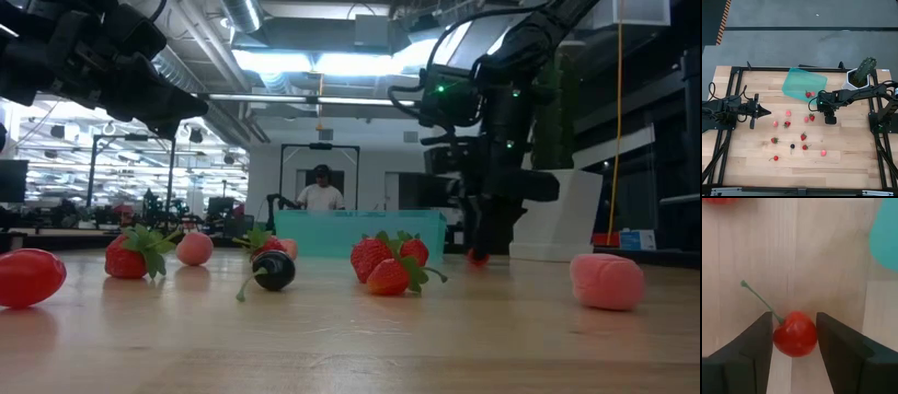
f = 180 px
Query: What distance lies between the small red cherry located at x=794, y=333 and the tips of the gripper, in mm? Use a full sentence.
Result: The straight-line distance between the gripper tips and the small red cherry located at x=794, y=333 is 8 mm.
